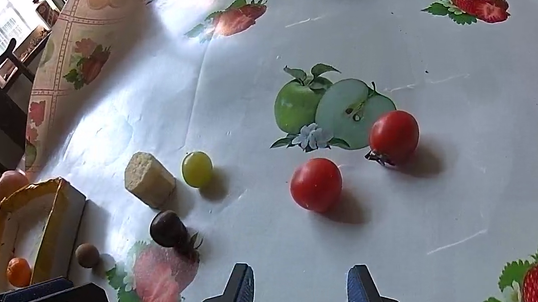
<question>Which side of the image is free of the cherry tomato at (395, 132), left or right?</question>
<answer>left</answer>
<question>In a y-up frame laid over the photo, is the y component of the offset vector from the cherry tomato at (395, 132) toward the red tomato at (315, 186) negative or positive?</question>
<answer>negative</answer>
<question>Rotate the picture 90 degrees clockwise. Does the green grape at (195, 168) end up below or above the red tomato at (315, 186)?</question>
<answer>above</answer>
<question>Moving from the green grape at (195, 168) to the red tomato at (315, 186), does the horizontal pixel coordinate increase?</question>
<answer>yes</answer>
